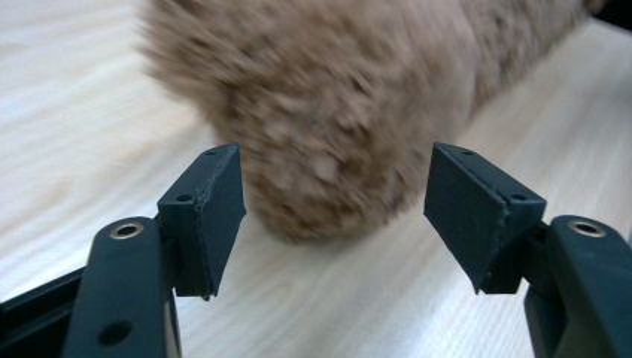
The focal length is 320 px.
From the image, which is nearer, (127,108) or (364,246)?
(364,246)

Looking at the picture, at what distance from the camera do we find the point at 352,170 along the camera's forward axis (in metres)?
0.14

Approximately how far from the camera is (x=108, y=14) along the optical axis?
0.995ft

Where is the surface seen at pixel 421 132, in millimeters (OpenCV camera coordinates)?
(47, -21, 144)

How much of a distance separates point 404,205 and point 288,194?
0.204 feet

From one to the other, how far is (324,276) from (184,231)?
10.3 centimetres

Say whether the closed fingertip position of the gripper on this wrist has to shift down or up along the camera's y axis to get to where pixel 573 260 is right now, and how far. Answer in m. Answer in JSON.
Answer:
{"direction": "down", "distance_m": 0.020}

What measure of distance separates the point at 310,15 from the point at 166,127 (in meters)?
0.14

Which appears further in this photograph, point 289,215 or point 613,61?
point 613,61

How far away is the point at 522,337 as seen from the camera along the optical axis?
0.16 metres

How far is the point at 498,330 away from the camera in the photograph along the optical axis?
158mm

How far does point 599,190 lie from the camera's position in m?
0.23

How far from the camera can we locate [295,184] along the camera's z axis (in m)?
0.14

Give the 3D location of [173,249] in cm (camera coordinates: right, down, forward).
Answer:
(-3.3, 1.6, 7.4)

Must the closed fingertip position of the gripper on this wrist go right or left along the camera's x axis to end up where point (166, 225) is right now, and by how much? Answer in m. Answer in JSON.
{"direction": "left", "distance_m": 0.039}

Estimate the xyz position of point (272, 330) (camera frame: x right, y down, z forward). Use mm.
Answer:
(-20, 68, 146)

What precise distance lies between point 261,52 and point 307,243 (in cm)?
9.9

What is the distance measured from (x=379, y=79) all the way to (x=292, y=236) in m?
0.09

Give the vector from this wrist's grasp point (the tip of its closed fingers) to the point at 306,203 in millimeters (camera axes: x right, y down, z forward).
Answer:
(-9, 16, 40)

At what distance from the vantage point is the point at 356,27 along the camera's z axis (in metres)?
0.12

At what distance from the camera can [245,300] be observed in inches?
6.00

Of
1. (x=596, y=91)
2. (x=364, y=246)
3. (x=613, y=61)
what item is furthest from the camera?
(x=613, y=61)

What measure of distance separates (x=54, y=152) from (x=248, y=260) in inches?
5.48

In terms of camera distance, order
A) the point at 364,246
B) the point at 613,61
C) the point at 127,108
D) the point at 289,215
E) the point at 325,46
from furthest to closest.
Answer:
the point at 613,61
the point at 127,108
the point at 364,246
the point at 289,215
the point at 325,46

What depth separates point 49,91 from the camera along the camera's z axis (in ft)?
0.74

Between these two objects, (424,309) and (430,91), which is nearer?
(430,91)

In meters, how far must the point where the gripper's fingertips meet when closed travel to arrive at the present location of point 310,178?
0.03
